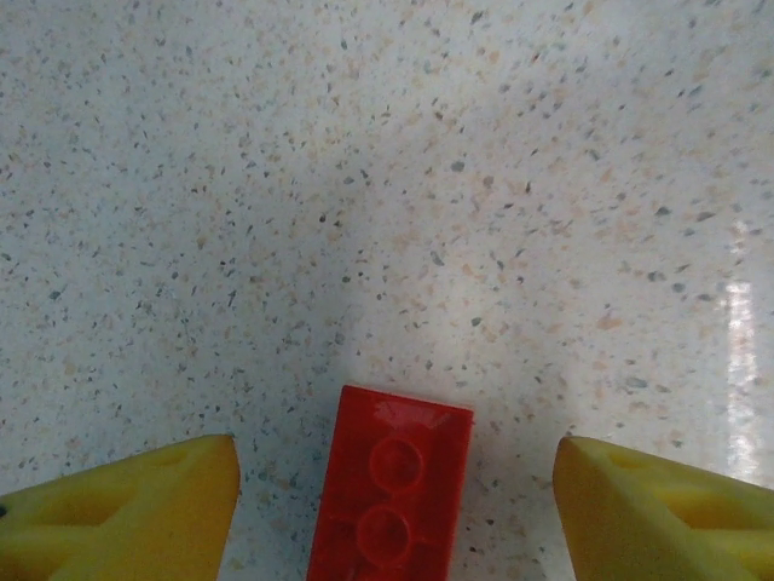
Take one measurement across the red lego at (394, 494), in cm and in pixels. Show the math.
Actual size ≈ 3.2 cm
Opposite edges: (324, 482), (459, 506)
Size in pixels = sqrt((459 - 324)^2 + (506 - 482)^2) = 137 px
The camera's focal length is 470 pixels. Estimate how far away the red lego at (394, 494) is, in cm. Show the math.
Distance from the camera = focal length * actual size / size in pixels = 470 * 3.2 / 137 = 11.0 cm
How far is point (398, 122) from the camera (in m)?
0.15
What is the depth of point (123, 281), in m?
0.16
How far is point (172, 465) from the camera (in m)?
0.08
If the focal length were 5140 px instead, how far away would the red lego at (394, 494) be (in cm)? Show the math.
Distance from the camera = focal length * actual size / size in pixels = 5140 * 3.2 / 137 = 120.1 cm
